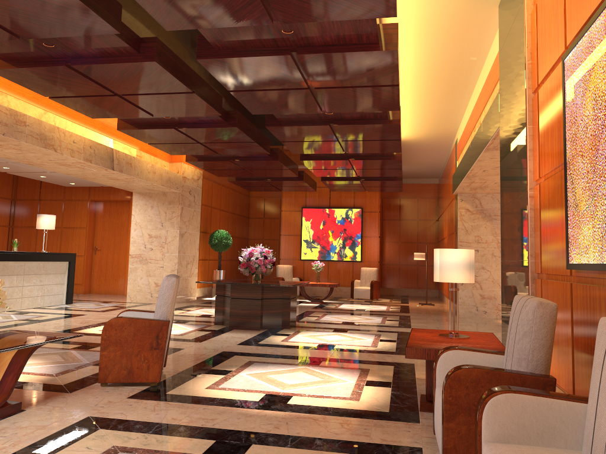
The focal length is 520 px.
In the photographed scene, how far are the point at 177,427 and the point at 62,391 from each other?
1439 mm

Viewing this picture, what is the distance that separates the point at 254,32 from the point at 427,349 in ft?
11.2

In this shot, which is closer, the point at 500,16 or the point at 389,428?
the point at 389,428

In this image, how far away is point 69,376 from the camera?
489 centimetres

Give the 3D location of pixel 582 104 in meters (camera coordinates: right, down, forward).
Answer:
(1.70, -0.62, 3.20)

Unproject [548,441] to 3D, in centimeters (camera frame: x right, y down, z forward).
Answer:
(106, 102, 227)

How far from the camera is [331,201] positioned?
17.1 m

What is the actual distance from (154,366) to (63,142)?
5343 mm

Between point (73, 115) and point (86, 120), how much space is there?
387 mm

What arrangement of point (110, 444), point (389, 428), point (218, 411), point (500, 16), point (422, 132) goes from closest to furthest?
point (110, 444) < point (389, 428) < point (218, 411) < point (500, 16) < point (422, 132)

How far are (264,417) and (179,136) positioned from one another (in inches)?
257

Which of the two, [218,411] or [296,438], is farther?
[218,411]

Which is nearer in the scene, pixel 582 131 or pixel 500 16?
pixel 582 131

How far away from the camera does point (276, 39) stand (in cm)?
535

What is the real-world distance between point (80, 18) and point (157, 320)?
283 cm

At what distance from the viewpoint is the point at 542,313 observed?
2.84m

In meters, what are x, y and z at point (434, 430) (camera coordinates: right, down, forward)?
(0.85, 1.45, 3.38)

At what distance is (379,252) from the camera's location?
1667cm

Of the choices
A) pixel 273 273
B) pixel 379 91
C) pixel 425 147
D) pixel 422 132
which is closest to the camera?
pixel 379 91

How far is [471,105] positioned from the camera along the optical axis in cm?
950

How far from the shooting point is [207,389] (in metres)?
4.54

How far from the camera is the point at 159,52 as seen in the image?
590cm

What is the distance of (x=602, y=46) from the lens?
2.88 m
